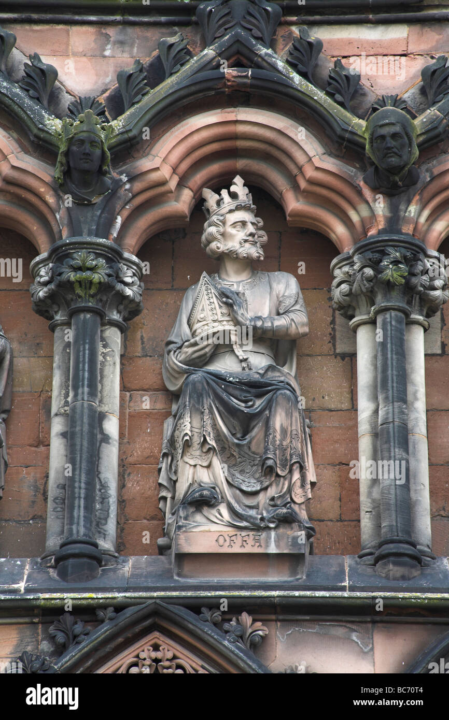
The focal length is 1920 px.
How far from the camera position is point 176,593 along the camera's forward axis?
12164 mm

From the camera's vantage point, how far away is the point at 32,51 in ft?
47.5

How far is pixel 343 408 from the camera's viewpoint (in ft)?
45.0

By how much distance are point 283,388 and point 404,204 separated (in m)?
1.70

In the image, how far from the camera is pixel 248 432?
42.2 feet

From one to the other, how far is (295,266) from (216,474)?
2.20 metres

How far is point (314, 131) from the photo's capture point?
45.9 feet

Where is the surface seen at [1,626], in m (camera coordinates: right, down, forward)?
(-1.42, 1.71, 12.24)

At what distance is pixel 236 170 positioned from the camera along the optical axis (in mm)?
14227

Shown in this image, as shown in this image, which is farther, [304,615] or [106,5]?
[106,5]

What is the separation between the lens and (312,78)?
1418 cm

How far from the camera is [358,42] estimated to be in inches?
572

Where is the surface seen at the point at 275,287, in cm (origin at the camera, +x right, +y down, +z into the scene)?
(36, -52, 1366)

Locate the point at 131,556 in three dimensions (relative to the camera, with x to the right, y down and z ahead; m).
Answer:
(-0.62, 1.32, 12.81)

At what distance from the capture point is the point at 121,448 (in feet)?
44.5

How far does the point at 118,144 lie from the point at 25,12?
1.60 metres

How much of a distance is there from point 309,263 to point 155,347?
1336mm

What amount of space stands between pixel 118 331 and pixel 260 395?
48.4 inches

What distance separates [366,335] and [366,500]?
124 centimetres
